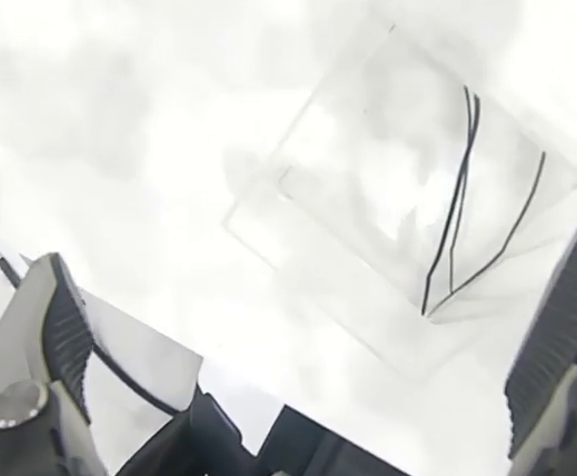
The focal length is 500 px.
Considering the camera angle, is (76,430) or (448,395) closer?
(76,430)

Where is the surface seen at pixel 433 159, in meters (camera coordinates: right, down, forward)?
(0.054, -0.030, 0.183)

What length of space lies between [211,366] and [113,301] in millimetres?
495

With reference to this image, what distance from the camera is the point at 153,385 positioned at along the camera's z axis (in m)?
1.35

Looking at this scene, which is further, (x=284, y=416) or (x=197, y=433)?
(x=197, y=433)

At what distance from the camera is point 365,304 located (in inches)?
8.68

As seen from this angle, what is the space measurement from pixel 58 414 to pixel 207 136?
0.495 feet

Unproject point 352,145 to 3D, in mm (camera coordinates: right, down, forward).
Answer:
(26, -37, 192)

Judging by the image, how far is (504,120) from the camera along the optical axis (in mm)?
168

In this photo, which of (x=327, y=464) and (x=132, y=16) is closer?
(x=132, y=16)

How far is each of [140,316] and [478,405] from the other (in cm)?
17.9

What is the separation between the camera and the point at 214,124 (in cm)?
21.1

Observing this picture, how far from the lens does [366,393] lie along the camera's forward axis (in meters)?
0.24

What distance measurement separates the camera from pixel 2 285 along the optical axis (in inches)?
56.71

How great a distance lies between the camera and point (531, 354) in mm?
89

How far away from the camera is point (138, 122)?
0.736ft

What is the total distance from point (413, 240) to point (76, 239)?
0.18 meters
